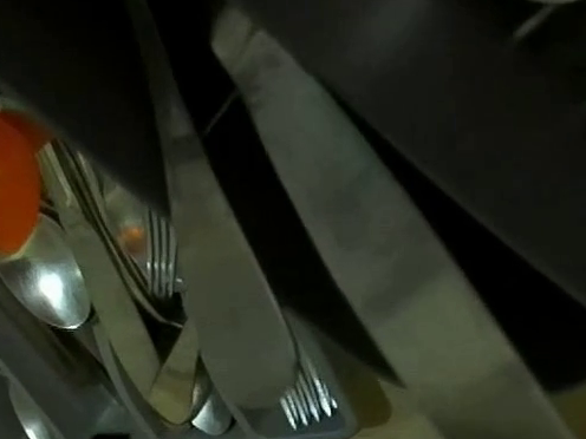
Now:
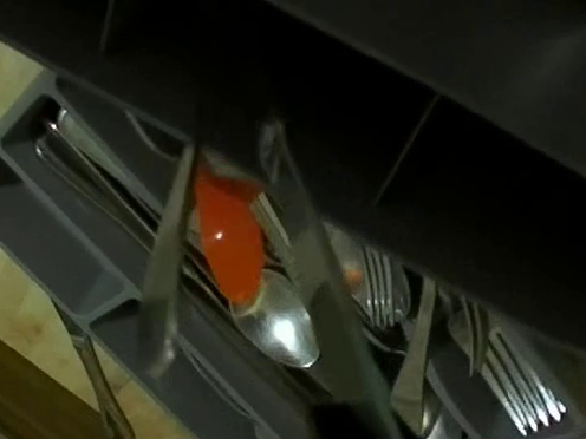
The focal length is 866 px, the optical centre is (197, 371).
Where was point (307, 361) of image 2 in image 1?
[74, 322]
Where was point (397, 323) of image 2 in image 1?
[177, 294]
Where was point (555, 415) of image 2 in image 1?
[327, 411]
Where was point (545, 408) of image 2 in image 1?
[318, 403]
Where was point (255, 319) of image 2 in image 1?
[19, 267]
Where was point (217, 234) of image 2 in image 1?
out of view
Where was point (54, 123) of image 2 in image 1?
out of view
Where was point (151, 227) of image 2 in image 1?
out of view
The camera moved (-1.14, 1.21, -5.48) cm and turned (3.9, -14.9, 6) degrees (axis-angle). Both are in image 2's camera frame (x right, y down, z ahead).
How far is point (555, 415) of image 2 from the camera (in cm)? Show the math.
In image 1: (327, 411)
Lens distortion: small
With the camera's turn undone = (327, 411) rotated by (-3.9, 14.9, -6) degrees = (581, 449)
Shift in y = 449 - 415 = 34 px
Pixels from centre = 449 - 371 = 78 px
Depth = (focal length * move down - pixels from centre * move ahead) / shift = (866 * 1.21 - 78 * (-5.48)) / 34 = (1047.86 - (-427.44)) / 34 = 1475.3 / 34 = 43.4 cm
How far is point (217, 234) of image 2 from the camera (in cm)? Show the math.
In image 1: out of view, so can't triangulate
Depth by eye: about 39.2 cm
